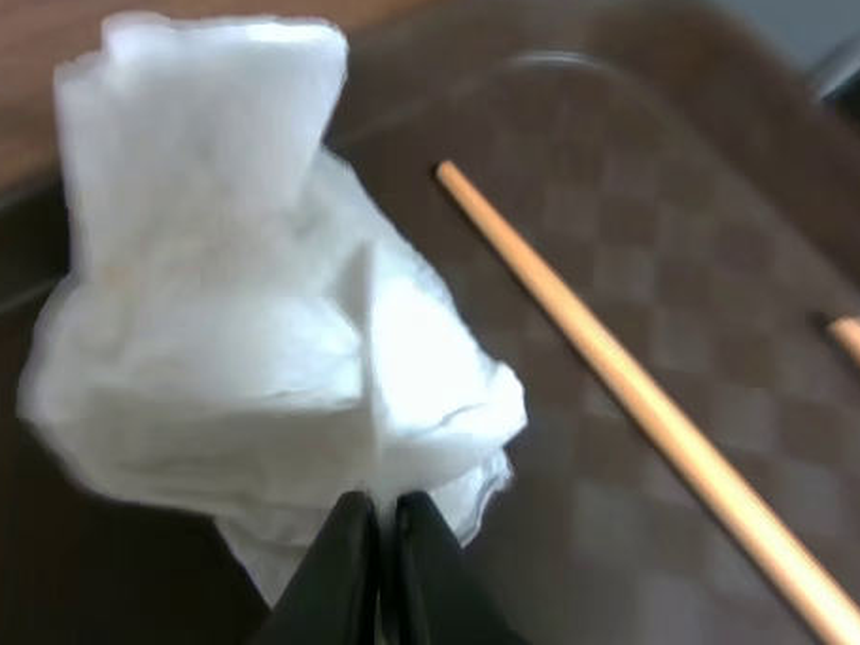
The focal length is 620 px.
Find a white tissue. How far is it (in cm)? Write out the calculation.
Pixel: (261, 377)
Edges: (25, 414), (392, 227)
Size in the image = sqrt((392 - 25)^2 + (414 - 227)^2) = 412 px
True size ≈ 7.7 cm
Depth = focal length * true size / size in the image = 620 * 7.7 / 412 = 11.6 cm
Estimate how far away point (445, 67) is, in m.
0.14
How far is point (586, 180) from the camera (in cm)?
13.4
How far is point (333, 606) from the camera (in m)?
0.06
